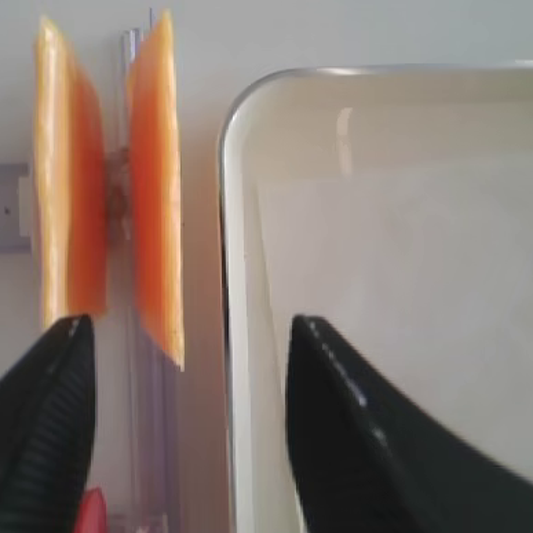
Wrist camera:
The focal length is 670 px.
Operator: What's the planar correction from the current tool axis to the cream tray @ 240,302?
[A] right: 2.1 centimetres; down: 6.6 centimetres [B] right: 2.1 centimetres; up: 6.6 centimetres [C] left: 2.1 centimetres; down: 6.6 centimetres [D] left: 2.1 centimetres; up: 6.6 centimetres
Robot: [A]
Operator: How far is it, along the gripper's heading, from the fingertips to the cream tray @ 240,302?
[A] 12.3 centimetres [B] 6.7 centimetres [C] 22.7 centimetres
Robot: [A]
